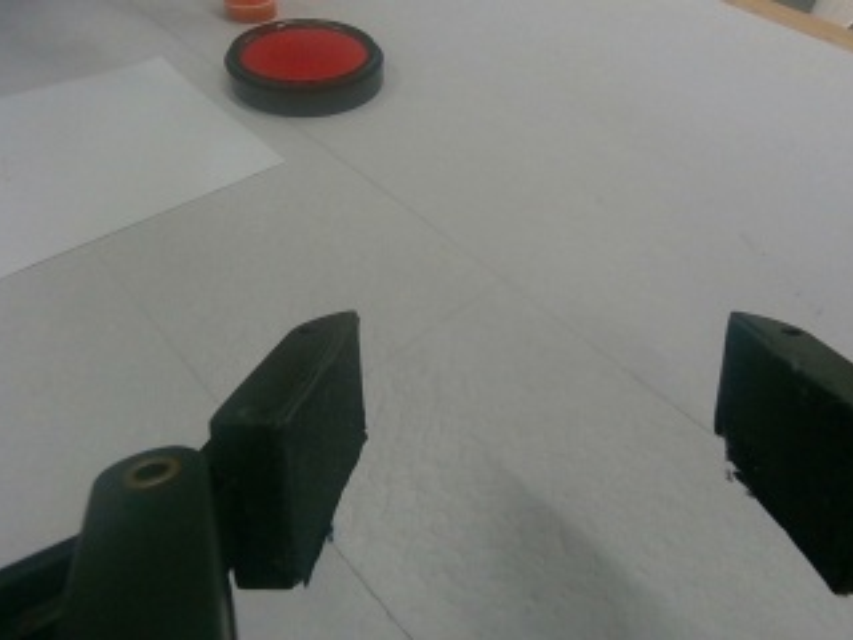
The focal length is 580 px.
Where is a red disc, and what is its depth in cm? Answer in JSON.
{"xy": [315, 54], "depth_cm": 26.1}
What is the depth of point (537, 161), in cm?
23.9
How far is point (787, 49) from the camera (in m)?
0.335
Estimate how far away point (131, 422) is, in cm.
14.8
